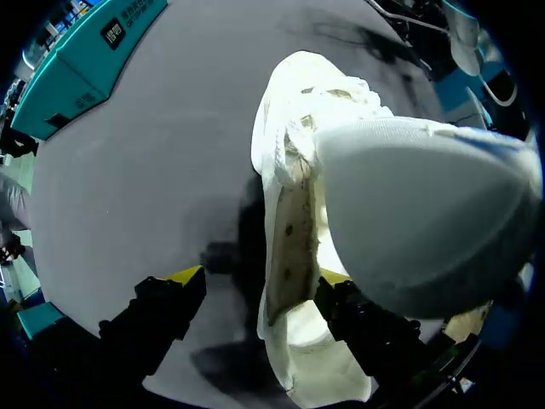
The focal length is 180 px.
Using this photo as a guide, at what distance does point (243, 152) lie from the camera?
0.165 meters

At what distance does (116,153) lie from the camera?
0.156 metres

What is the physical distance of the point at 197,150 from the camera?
0.163 meters

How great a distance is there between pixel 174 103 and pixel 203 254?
17.0cm

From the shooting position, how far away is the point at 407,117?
0.598 ft

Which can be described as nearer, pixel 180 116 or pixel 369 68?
pixel 180 116

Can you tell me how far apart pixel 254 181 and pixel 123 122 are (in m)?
0.192

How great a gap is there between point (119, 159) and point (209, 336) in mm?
227

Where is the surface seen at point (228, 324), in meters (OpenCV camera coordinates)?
(-0.039, 0.124, 0.153)

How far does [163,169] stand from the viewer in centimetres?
16.0

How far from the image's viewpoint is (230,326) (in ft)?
0.501

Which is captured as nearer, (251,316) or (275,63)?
(251,316)

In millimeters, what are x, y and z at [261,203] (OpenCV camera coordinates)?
(-5, -1, 164)

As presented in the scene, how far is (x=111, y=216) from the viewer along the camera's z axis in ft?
0.498

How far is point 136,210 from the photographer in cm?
15.5

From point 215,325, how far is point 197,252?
0.082 m

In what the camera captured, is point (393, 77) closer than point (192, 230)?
No

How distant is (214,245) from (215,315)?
7.5 centimetres

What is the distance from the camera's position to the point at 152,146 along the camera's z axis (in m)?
0.160

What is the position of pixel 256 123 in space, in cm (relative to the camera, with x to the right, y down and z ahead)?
(-1.0, -8.0, 16.5)

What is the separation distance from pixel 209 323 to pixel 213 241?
9.1cm
